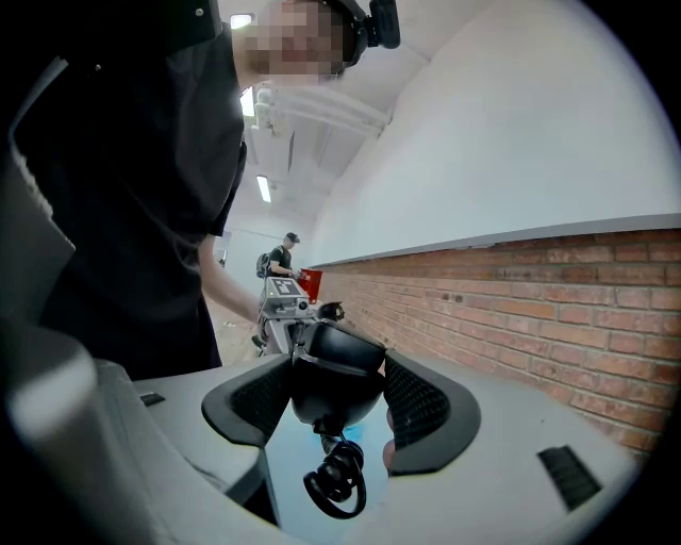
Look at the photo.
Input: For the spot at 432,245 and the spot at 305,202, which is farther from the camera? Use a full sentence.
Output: Of the spot at 432,245 and the spot at 305,202, the camera is farther from the spot at 305,202.
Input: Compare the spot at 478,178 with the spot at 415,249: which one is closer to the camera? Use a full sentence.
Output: Comparing the spot at 478,178 and the spot at 415,249, the smaller distance from the camera belongs to the spot at 478,178.
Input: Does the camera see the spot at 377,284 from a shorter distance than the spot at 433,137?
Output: no
